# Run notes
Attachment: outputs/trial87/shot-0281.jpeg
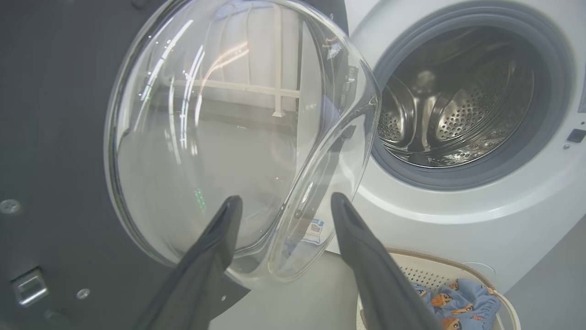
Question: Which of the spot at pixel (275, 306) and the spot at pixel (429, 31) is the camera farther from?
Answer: The spot at pixel (275, 306).

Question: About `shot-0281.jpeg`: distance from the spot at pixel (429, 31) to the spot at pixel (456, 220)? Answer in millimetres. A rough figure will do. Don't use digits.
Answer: Three hundred eighty-one millimetres.

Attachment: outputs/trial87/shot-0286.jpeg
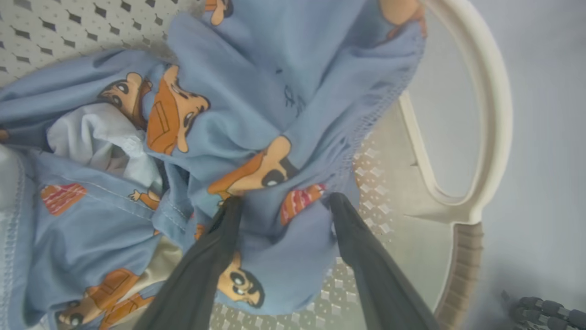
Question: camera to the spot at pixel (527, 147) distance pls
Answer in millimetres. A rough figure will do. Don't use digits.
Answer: Three hundred forty-four millimetres.

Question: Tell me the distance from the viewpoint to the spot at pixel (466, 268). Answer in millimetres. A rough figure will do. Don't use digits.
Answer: One hundred one millimetres.

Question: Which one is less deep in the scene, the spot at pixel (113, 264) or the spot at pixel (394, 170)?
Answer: The spot at pixel (394, 170).

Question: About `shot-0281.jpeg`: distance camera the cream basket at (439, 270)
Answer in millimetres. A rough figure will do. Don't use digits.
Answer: Five hundred nine millimetres.

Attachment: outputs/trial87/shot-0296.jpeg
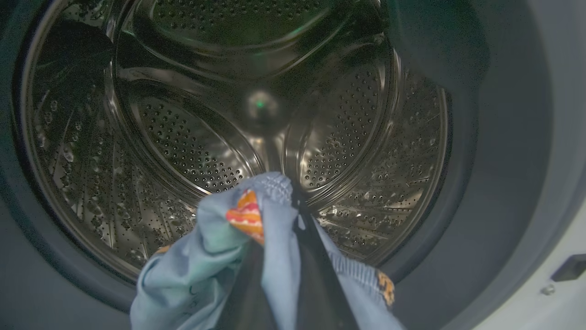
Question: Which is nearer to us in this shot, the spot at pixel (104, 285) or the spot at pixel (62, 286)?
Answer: The spot at pixel (62, 286).

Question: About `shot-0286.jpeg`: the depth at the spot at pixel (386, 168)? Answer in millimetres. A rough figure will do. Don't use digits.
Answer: One hundred seventeen millimetres.

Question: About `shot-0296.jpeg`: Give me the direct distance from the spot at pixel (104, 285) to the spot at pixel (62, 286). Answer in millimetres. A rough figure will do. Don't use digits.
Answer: Thirty-six millimetres.

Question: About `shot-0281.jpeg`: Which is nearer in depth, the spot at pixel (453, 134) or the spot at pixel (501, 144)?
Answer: The spot at pixel (501, 144).

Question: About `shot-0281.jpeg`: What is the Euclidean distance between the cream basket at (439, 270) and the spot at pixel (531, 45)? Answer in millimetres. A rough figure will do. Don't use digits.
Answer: Four hundred sixty-nine millimetres.

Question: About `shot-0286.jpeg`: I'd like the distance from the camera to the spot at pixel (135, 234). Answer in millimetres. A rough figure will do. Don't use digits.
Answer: One hundred forty-five millimetres.

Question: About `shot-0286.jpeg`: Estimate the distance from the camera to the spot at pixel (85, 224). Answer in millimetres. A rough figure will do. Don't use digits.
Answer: One hundred thirty-two millimetres.

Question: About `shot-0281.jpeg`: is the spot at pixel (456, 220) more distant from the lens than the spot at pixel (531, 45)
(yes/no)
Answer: Yes.

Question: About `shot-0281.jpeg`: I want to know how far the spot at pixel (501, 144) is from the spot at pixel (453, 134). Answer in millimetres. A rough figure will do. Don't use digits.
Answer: Two hundred eighty-six millimetres.

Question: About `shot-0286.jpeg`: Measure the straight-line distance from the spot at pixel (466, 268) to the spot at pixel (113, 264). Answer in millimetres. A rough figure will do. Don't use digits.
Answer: One hundred ninety-six millimetres.

